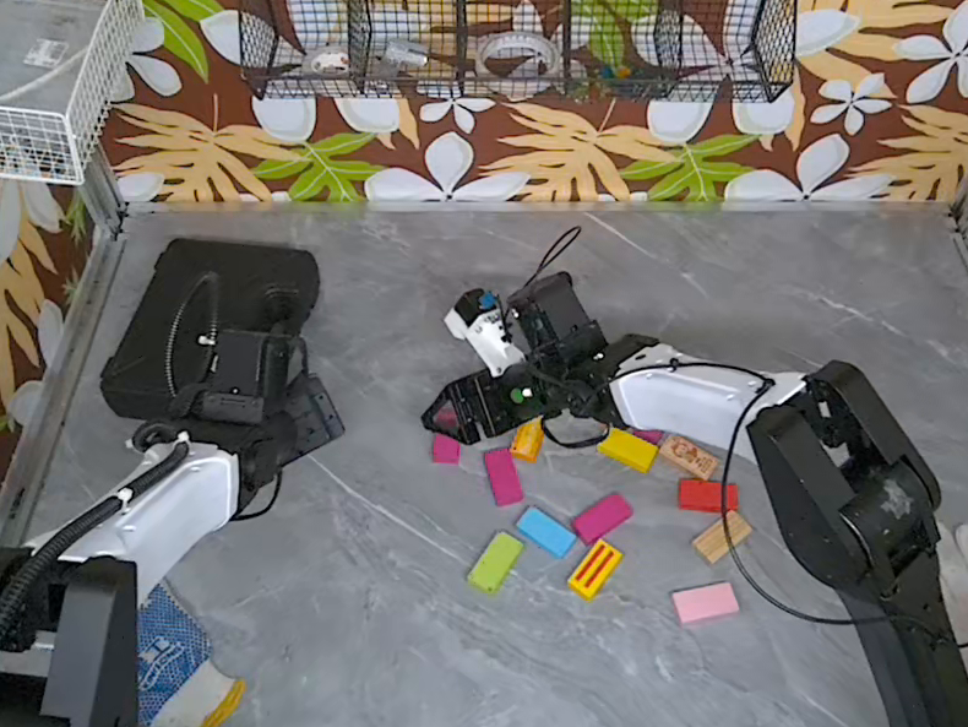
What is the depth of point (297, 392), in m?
0.851
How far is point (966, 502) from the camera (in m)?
0.969
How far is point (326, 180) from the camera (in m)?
1.241
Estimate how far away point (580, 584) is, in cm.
89.1
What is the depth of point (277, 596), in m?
0.893
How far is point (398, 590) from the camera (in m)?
0.900
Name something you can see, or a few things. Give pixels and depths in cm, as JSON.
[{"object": "blue block", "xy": [553, 536], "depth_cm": 92.2}, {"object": "magenta block", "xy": [501, 470], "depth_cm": 98.2}, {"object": "green block", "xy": [488, 573], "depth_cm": 90.2}, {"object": "black plastic case", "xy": [194, 291], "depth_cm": 106.2}, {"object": "patterned wooden block", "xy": [676, 451], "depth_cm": 97.7}, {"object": "black wire basket", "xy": [417, 0], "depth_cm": 99.0}]
